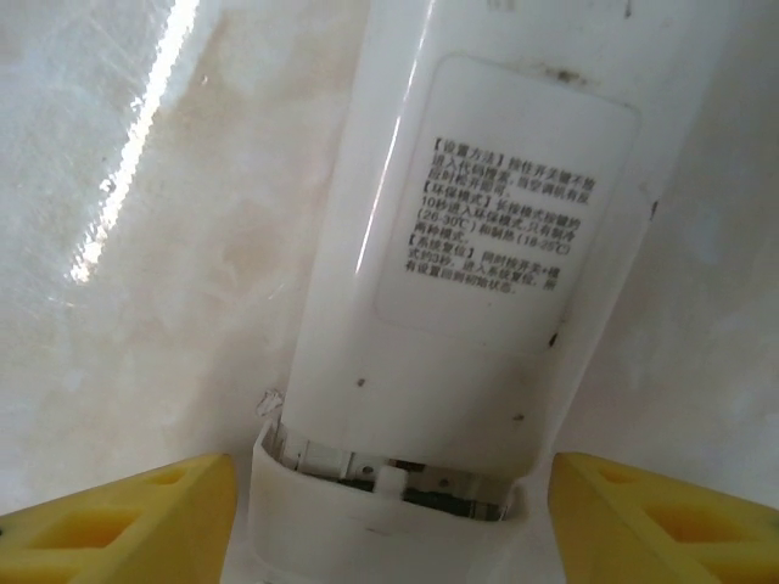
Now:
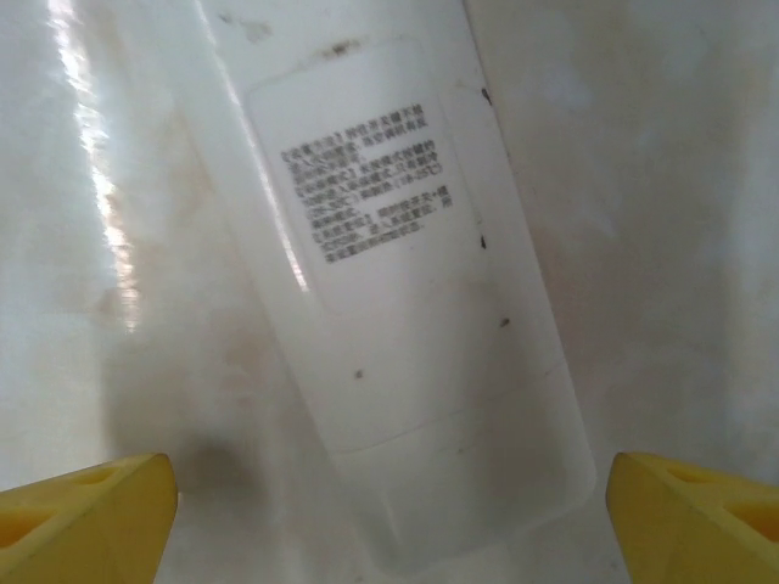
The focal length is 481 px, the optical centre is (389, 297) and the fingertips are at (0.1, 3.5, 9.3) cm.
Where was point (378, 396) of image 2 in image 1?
[361, 413]
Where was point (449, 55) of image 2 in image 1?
[656, 154]
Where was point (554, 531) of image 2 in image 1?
out of view
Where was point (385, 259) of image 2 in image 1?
[458, 299]
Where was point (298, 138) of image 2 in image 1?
[463, 134]
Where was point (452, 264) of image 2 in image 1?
[511, 342]
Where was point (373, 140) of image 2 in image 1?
[528, 184]
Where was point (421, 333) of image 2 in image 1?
[439, 384]
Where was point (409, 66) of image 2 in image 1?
[614, 139]
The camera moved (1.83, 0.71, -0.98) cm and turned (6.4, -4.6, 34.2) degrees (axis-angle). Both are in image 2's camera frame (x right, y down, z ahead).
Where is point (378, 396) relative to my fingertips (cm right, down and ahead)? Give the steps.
In image 1: (361, 413)
Lens distortion: small
With the camera's turn undone = (361, 413) rotated by (-6.4, 4.6, -34.2) degrees = (486, 453)
Disparity in x = 486 - 378 = 108 px
Pixels from centre = 486 - 389 = 97 px
Depth = (focal length * move right - pixels from centre * move ahead) / disparity = (481 * 1.83 - 97 * (-0.98)) / 108 = (880.23 - (-95.06)) / 108 = 975.29 / 108 = 9.0 cm
Right of the camera = (x - centre x) * depth / focal length = (378 - 389) * 9.0 / 481 = -0.2 cm
Down from the camera = (y - centre y) * depth / focal length = (396 - 297) * 9.0 / 481 = 1.9 cm
From the fingertips = (right, down, depth) - fingertips = (-0.2, 1.9, 9.0) - (0.1, 3.5, 9.3) = (-0.3, -1.6, -0.3) cm
Between the fingers? maybe
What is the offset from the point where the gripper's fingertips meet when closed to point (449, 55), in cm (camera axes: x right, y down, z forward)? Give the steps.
In image 1: (656, 154)
Lens distortion: small
With the camera's turn undone = (656, 154) rotated by (-6.4, 4.6, -34.2) degrees = (580, 69)
Disparity in x = 580 - 449 = 131 px
Pixels from centre = 580 - 389 = 191 px
Depth = (focal length * move right - pixels from centre * move ahead) / disparity = (481 * 1.83 - 191 * (-0.98)) / 131 = (880.23 - (-187.18)) / 131 = 1067.41 / 131 = 8.1 cm
Right of the camera = (x - centre x) * depth / focal length = (449 - 389) * 8.1 / 481 = 1.0 cm
Down from the camera = (y - centre y) * depth / focal length = (55 - 297) * 8.1 / 481 = -4.1 cm
From the fingertips = (right, down, depth) - fingertips = (1.0, -4.1, 8.1) - (0.1, 3.5, 9.3) = (0.9, -7.6, -1.2) cm
Between the fingers? no
